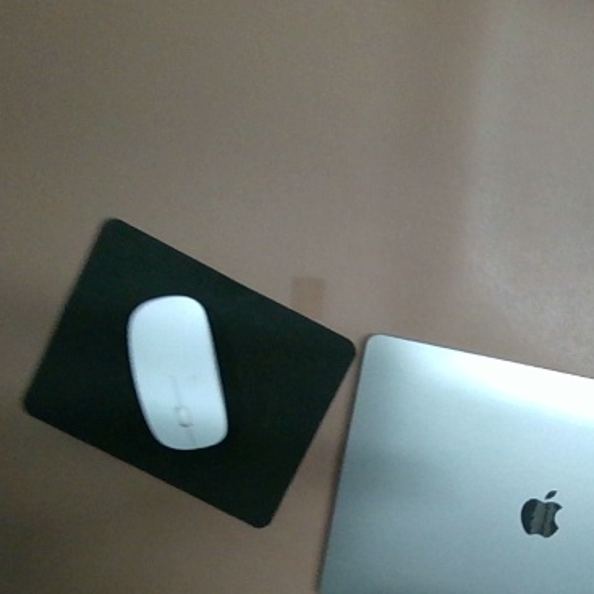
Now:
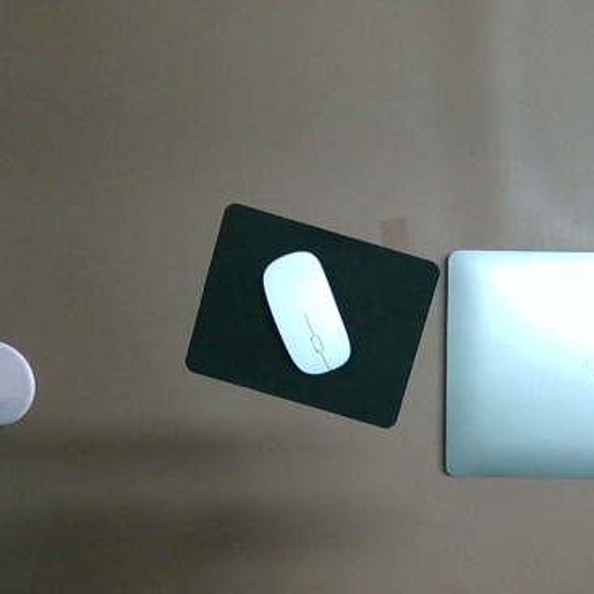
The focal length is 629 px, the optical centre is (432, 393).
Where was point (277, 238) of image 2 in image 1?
[160, 273]
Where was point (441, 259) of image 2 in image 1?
[359, 339]
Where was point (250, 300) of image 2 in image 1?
[111, 343]
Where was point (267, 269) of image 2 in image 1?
[139, 310]
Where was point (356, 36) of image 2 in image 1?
[305, 39]
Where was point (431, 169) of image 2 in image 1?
[368, 225]
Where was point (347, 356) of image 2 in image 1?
[220, 437]
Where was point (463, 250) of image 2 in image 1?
[388, 335]
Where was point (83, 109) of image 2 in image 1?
out of view
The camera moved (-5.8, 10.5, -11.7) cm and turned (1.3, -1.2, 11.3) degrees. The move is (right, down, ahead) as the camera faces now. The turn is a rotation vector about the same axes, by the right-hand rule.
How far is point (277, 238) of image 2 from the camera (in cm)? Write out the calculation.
Same point in image 1: (160, 273)
Lens distortion: small
With the camera's turn undone = (160, 273) rotated by (-1.3, 1.2, -11.3) degrees = (160, 342)
Parallax in x = 160 − 277 = -117 px
Pixels from centre = 160 − 432 = -272 px
Depth = (focal length × move right − pixels from centre × move ahead) ÷ parallax = (629 × (-5.8) − (-272) × (-11.7)) ÷ (-117) = (-3648.2 − 3182.4) ÷ (-117) = -6830.6 ÷ (-117) = 58.4 cm
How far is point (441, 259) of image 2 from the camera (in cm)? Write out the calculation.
Same point in image 1: (359, 339)
Lens distortion: small
With the camera's turn undone = (359, 339) rotated by (-1.3, 1.2, -11.3) degrees = (365, 367)
Parallax in y = 367 − 259 = 108 px
Pixels from centre = 367 − 393 = -26 px
Depth = (focal length × move down − pixels from centre × move ahead) ÷ parallax = (629 × 10.5 − (-26) × (-11.7)) ÷ 108 = (6604.5 − 304.2) ÷ 108 = 6300.3 ÷ 108 = 58.3 cm
